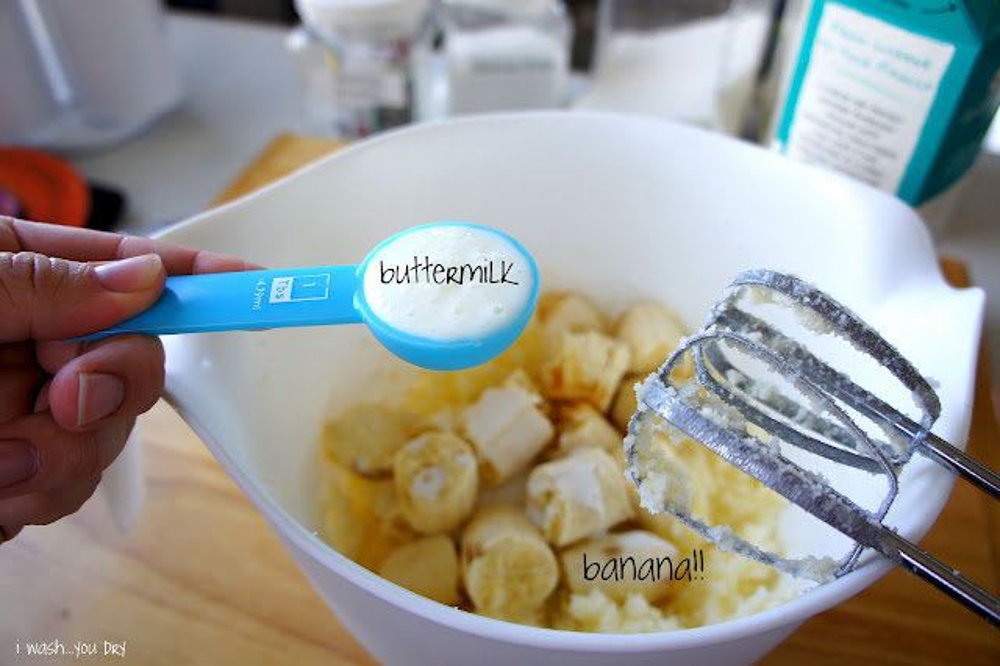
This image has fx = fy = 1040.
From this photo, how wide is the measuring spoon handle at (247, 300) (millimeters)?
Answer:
Just about 13 mm.
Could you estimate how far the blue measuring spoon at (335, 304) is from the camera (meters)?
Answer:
0.240 m, roughly.
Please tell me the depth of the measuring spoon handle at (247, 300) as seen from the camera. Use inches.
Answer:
Maybe 9.3 in.
